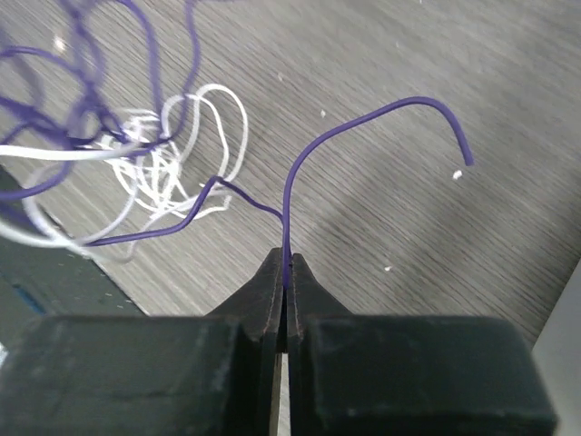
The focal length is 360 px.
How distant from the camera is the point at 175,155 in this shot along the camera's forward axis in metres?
0.226

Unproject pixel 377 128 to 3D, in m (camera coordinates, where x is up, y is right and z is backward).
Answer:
(0.049, 0.047, -0.196)

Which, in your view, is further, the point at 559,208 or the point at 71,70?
the point at 71,70

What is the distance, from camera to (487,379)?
3.1 cm

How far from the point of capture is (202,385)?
0.031 meters

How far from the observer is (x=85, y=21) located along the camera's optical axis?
242 mm

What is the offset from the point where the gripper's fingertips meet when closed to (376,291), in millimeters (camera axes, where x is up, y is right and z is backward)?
(-23, 50, -49)

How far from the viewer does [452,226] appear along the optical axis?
0.617ft

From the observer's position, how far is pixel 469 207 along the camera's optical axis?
18.6 centimetres

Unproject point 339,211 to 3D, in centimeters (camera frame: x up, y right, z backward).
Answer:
(0.4, 2.7, -20.3)

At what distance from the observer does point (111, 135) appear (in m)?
0.230

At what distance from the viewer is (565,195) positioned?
0.574ft

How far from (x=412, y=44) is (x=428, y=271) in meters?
0.123

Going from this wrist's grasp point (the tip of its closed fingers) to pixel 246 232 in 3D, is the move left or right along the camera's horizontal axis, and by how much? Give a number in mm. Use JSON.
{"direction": "left", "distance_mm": 25}

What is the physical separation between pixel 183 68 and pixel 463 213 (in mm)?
188

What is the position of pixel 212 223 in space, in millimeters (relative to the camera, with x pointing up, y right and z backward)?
(-4, -49, -222)

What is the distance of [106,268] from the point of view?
243mm

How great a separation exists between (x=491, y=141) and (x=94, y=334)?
0.654 feet

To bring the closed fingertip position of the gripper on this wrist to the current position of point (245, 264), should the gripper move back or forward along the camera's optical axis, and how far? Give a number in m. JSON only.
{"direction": "forward", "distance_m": 0.068}

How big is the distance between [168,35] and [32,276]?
197mm

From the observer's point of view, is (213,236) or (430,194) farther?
(213,236)

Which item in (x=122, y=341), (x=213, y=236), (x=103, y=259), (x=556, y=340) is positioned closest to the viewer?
(x=122, y=341)

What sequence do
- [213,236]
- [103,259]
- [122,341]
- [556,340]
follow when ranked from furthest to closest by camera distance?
[103,259] → [213,236] → [556,340] → [122,341]

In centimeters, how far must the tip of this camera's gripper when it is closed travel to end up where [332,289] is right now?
6.5

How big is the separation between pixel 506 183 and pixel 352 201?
7.9 cm

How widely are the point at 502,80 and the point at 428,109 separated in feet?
0.124

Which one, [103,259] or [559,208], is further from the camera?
[103,259]
